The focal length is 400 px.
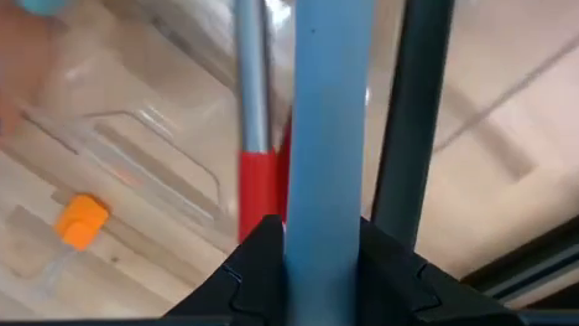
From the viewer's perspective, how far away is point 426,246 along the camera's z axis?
0.30 meters

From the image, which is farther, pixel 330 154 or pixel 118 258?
pixel 118 258

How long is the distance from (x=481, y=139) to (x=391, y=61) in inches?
3.01

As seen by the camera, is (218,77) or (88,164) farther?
(88,164)

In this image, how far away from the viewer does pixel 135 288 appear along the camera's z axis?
37.0 cm

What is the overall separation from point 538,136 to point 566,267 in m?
0.09

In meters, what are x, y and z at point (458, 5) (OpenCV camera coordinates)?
(0.090, -0.083, 0.215)

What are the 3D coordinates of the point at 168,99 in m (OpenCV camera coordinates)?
(-0.081, -0.042, 0.267)

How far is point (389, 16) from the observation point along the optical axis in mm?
222

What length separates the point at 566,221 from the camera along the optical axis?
0.27m

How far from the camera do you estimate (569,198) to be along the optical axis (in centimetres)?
26.2

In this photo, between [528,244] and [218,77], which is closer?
[218,77]

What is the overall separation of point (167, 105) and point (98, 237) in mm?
152

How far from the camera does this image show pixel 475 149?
0.836ft

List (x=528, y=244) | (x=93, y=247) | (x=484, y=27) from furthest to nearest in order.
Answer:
(x=93, y=247)
(x=528, y=244)
(x=484, y=27)

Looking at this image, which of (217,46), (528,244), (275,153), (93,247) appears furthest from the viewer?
(93,247)

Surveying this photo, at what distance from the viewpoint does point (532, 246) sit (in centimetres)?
28.1

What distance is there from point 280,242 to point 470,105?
0.20 meters

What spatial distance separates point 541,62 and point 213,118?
19.7cm

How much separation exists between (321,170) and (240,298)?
0.095 ft

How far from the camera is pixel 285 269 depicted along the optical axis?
0.08 m

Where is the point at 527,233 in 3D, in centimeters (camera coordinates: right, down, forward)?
(16.5, 4.9, 28.1)

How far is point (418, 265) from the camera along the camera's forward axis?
0.07 m
